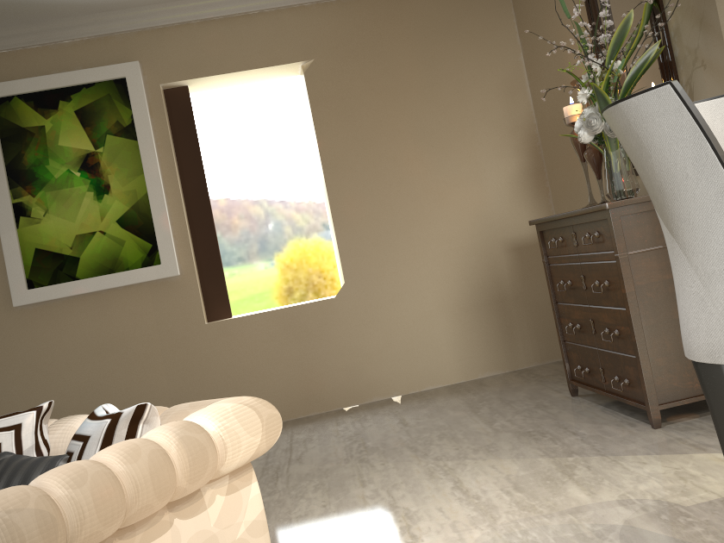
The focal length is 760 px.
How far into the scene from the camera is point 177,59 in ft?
13.7

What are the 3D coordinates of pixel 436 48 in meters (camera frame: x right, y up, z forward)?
(0.43, 1.28, 4.33)

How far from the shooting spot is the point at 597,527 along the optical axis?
76.5 inches

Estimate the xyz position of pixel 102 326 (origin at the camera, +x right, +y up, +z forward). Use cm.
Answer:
(-139, -29, 411)

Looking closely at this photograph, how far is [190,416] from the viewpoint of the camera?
4.79 feet

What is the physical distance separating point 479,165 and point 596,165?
45.6 inches

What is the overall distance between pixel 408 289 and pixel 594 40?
1.92 meters

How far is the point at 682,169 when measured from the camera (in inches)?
42.1

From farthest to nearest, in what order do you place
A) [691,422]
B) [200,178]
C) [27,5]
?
[200,178] → [27,5] → [691,422]

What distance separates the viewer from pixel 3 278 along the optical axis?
4.06 meters

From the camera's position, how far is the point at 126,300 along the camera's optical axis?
413cm

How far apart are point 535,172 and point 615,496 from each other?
2.58 meters

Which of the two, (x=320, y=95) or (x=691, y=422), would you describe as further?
(x=320, y=95)

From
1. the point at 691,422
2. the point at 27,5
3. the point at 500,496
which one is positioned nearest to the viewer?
the point at 500,496

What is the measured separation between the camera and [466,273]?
4.33 m

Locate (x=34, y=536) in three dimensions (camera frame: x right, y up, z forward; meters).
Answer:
(-0.44, -0.36, 1.05)

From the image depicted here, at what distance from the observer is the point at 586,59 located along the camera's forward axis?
2671 mm

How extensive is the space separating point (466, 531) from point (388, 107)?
2.74m

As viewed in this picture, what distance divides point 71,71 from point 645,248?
122 inches

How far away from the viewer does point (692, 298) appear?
3.65 feet

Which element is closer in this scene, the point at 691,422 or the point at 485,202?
the point at 691,422

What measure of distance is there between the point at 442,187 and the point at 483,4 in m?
1.10

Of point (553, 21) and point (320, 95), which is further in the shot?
point (320, 95)
